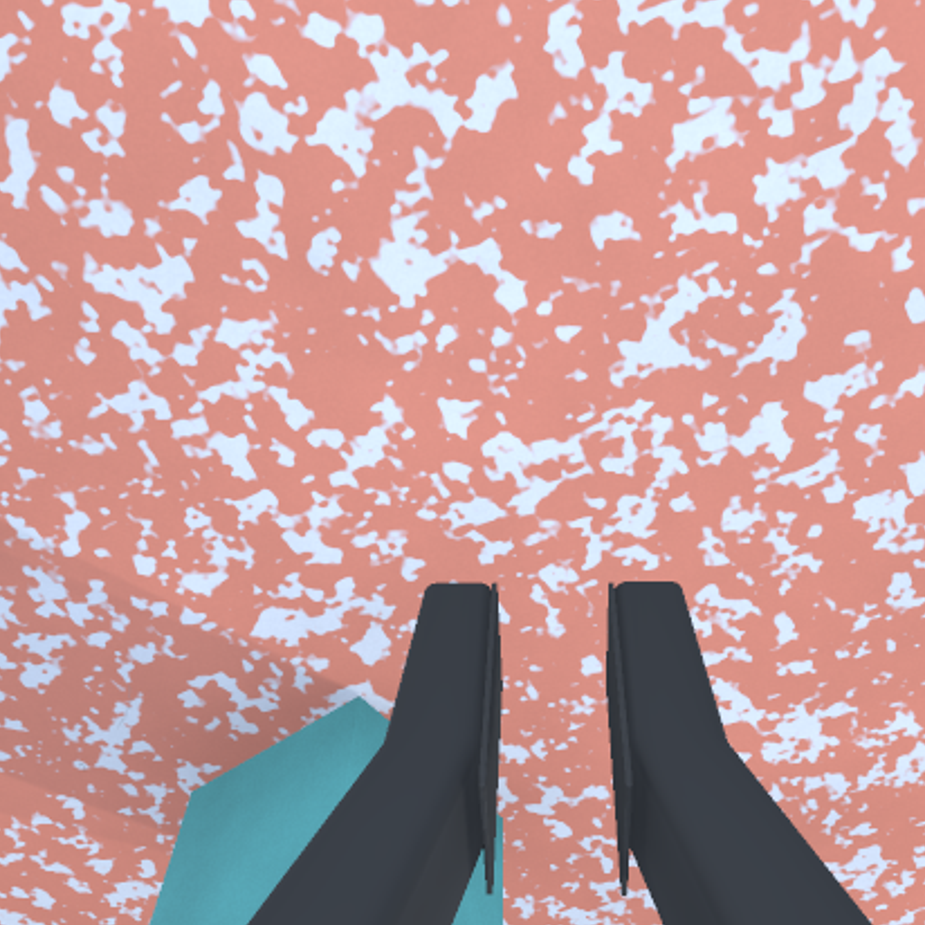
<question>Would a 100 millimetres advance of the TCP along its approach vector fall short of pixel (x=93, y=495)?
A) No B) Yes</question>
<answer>A) No</answer>
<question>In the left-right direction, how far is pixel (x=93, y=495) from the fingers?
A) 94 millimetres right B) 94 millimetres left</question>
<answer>B) 94 millimetres left</answer>
